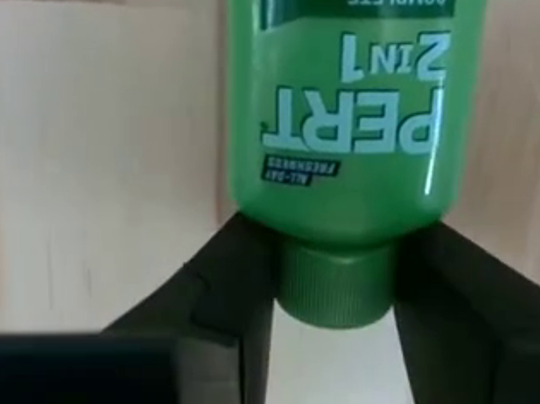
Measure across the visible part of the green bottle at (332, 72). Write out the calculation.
Physical span ≈ 3.4 cm
Edges: (228, 72), (475, 72)
Span in the image = 475 − 228 = 247 px
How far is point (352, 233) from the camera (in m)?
0.08
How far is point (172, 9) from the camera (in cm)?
9.7
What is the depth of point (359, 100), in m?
0.07
